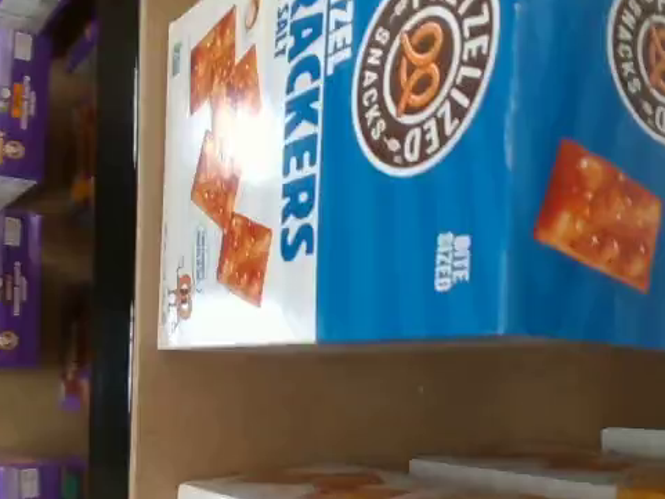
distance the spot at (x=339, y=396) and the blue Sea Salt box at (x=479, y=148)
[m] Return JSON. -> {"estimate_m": 0.224}
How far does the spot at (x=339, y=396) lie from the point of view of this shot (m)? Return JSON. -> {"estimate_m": 0.392}
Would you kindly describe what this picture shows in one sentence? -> A sideways view shows a blue and white box of pretzel crackers against a tan surface, with white boxes below it and purple packages beyond a dark vertical strip on the left.
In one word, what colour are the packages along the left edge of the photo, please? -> Purple
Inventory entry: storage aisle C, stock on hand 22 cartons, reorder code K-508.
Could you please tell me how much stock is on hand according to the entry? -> The entry lists 22 cartons on hand.
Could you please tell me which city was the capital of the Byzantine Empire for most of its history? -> Constantinople
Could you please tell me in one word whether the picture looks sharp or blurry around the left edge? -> Blurry
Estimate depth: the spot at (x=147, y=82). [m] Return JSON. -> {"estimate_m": 0.369}
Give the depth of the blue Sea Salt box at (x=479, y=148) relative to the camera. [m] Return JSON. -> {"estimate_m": 0.190}
